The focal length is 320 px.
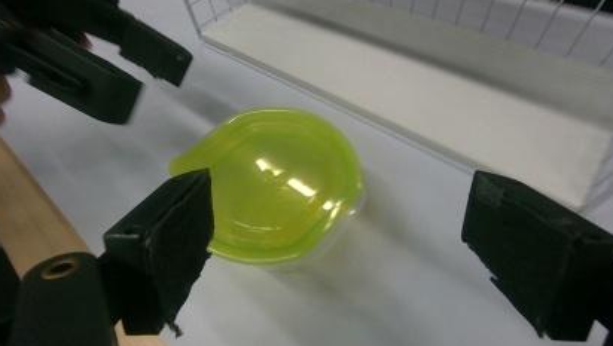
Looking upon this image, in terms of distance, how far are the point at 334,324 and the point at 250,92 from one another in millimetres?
227

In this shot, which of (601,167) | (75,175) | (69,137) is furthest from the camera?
(69,137)

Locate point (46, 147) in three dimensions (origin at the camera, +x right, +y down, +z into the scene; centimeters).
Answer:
(-24.7, -2.4, 30.6)

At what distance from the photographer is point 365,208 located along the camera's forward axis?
23.6 centimetres

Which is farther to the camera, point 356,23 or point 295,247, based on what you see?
point 356,23

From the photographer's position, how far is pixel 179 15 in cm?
42.9

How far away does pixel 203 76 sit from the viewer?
1.141 feet

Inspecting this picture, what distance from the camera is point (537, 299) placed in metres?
0.070

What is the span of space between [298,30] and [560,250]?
346 millimetres

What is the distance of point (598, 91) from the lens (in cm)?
26.1

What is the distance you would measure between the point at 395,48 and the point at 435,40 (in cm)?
4.1

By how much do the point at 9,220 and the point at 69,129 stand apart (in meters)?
0.095

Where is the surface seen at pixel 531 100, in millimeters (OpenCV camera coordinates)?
(185, -60, 263)

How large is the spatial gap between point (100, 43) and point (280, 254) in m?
0.410

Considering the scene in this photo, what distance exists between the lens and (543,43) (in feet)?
0.994

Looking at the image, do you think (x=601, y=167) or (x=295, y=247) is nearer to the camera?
(x=295, y=247)

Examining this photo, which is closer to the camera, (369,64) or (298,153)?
(298,153)

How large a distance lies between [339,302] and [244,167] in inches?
4.02

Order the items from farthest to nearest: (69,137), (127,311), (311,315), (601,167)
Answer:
(69,137) → (601,167) → (311,315) → (127,311)

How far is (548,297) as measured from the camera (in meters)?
0.067

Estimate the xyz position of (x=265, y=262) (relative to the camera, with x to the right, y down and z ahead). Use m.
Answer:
(-0.019, 0.042, 0.153)

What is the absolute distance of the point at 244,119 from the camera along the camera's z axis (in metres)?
0.213

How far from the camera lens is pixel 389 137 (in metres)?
0.272
